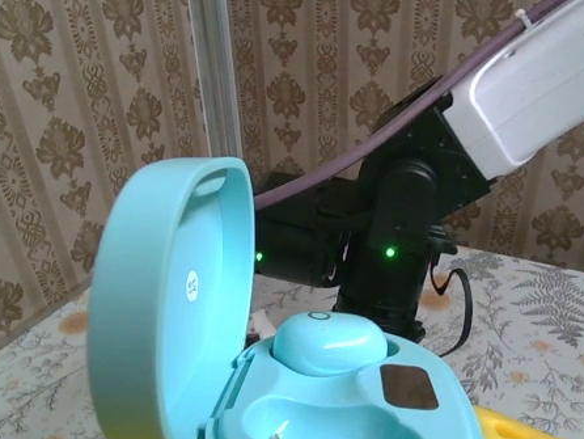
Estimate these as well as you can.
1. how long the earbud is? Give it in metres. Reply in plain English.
Around 0.020 m long.
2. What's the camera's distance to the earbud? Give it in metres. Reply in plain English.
About 0.086 m from the camera.
